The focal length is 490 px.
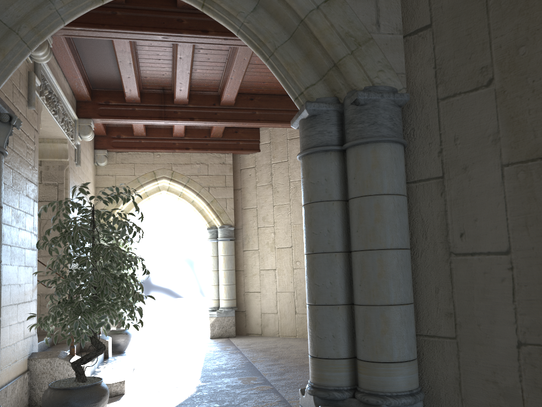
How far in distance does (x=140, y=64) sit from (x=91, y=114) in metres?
1.04

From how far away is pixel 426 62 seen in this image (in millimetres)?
2213

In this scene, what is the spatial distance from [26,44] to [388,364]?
2.02 metres

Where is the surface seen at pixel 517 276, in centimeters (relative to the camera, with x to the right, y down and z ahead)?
(93, 27, 184)

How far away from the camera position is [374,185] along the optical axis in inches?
82.1

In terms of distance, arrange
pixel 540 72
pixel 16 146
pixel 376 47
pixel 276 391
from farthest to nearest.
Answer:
1. pixel 276 391
2. pixel 16 146
3. pixel 376 47
4. pixel 540 72

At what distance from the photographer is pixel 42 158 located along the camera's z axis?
17.6ft

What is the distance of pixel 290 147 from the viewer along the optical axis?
765cm

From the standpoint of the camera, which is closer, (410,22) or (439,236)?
(439,236)

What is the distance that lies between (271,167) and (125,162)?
2.28 meters

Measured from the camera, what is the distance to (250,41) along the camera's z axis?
233 centimetres

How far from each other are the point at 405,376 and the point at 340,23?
153 cm

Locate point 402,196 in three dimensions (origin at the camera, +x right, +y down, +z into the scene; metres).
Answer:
(0.57, -0.03, 2.11)

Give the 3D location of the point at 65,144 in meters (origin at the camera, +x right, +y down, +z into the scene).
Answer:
(-2.27, -0.65, 5.42)

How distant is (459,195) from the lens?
2043 mm

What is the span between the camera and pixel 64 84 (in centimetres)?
535

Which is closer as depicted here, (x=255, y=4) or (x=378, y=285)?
(x=378, y=285)

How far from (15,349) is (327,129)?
2.74 m

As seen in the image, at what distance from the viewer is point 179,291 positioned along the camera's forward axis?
9.30m

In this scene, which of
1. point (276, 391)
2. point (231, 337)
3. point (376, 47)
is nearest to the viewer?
point (376, 47)

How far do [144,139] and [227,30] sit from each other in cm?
384

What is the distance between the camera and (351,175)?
2.16m

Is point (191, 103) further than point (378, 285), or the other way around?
point (191, 103)
